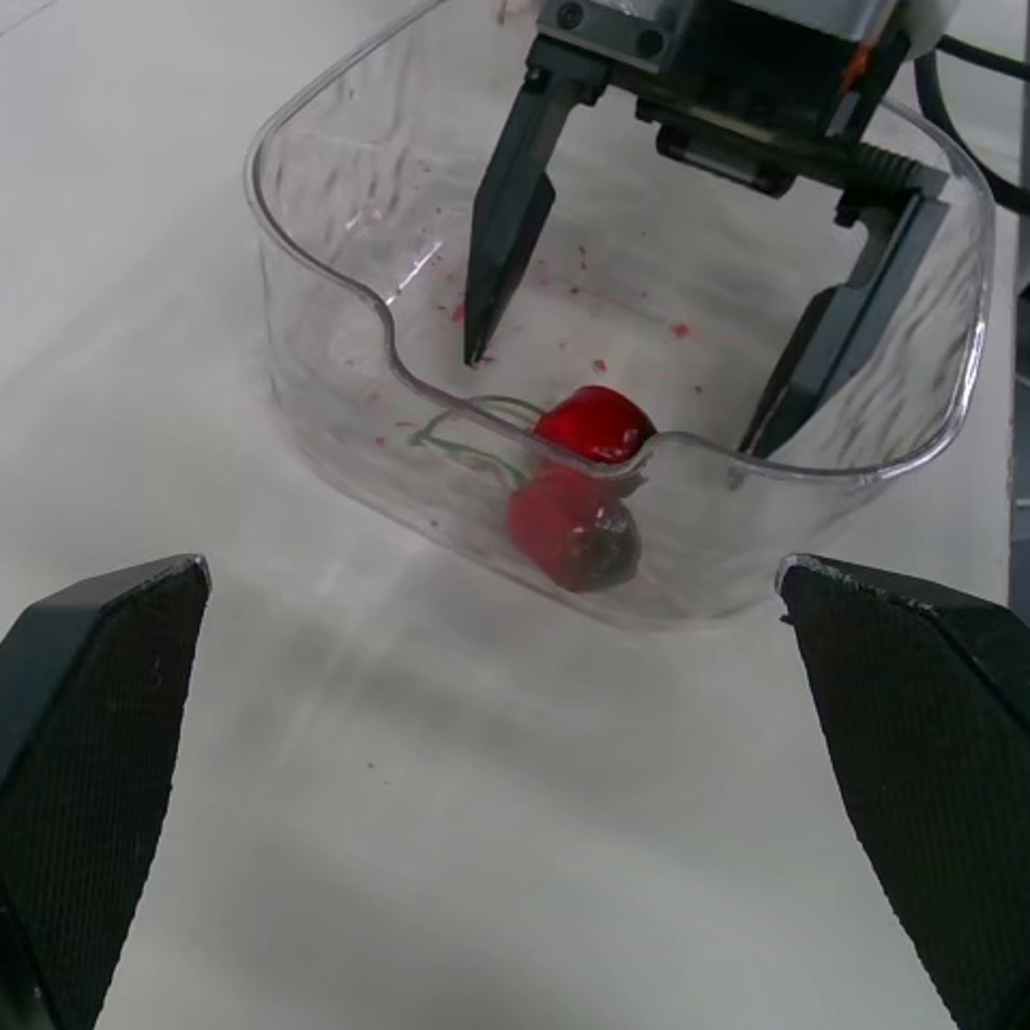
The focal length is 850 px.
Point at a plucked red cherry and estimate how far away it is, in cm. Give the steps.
Position in the image: (569, 524)
Edges: (529, 485), (624, 580)
Size in pixels = √((624 - 529)² + (580 - 485)²) = 134 px
Real size ≈ 3.3 cm
Depth = focal length · real size / size in pixels = 850 · 3.3 / 134 = 20.9 cm
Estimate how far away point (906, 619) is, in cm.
7.8
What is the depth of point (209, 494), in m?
0.21
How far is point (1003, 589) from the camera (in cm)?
21.5
